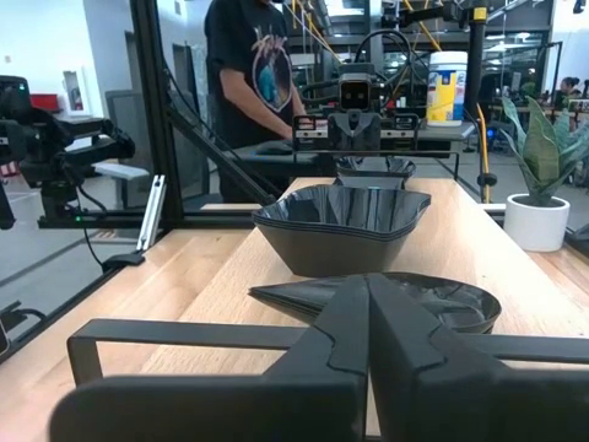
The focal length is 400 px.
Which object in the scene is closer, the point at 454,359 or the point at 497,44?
the point at 454,359

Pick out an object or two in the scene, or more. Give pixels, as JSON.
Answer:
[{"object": "person", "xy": [252, 74]}]

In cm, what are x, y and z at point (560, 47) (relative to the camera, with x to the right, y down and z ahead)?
(293.0, -191.8, 412.7)

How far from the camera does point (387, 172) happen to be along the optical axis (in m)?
0.424

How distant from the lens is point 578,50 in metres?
4.093

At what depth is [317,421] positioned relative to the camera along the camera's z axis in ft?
0.115

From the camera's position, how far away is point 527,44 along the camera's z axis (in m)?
4.335

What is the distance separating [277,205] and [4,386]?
1.096ft

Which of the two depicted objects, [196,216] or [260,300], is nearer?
[260,300]

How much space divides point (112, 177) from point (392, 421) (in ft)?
6.196

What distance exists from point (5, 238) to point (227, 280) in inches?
152.28

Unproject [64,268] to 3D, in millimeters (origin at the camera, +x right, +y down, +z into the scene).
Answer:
(-1503, 311, 2723)

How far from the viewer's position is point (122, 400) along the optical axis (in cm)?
3.6

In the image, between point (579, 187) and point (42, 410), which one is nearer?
point (42, 410)

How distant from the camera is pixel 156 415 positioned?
0.036 metres

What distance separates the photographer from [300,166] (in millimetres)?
1184

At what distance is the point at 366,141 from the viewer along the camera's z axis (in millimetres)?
519

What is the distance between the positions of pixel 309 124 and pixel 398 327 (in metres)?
0.546
